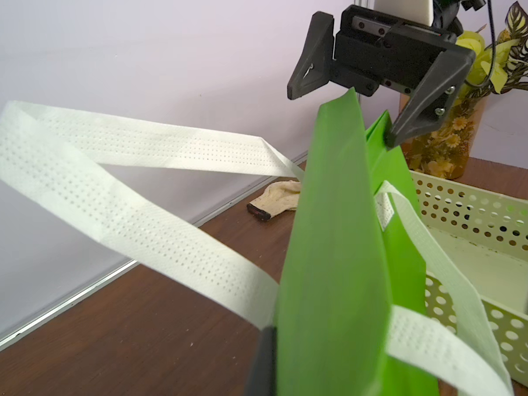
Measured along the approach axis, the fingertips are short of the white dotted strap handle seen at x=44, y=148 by 2.5 cm.
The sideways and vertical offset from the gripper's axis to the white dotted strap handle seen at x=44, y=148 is 7.3 cm left and 4.9 cm up.
